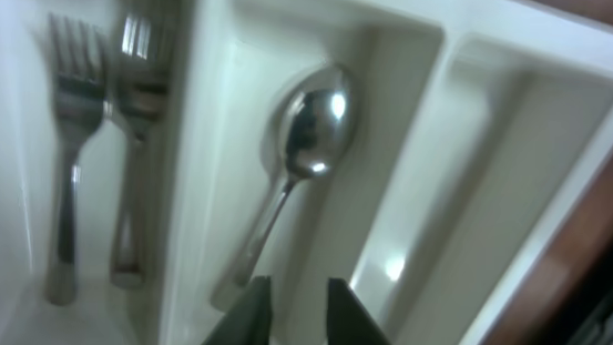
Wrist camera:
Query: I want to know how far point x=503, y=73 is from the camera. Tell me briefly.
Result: 21.6 centimeters or so.
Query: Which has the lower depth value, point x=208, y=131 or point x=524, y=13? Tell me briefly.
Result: Point x=524, y=13, I think.
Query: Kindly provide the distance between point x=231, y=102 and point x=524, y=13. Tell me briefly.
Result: Roughly 14.5 centimeters in a straight line.
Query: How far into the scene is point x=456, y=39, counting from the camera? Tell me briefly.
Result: I'd estimate 15.5 centimeters.
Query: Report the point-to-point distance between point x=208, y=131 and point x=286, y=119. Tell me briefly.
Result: roughly 4.4 centimeters
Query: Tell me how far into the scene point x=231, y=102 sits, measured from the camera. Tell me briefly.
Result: That's 19.6 centimeters.
